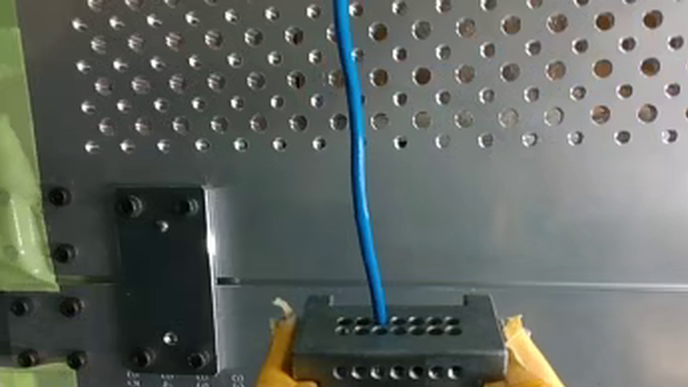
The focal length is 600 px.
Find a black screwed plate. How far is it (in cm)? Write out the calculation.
Position in the image: (164, 280)
Edge pixels: (156, 188), (167, 371)
Size in the image = sqrt((167 - 156)^2 + (371 - 188)^2) = 183 px
True size ≈ 9.6 cm
Distance = focal length * true size / size in the image = 600 * 9.6 / 183 = 31.5 cm
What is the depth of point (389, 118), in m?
0.28
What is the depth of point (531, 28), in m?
0.27
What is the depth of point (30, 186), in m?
0.32
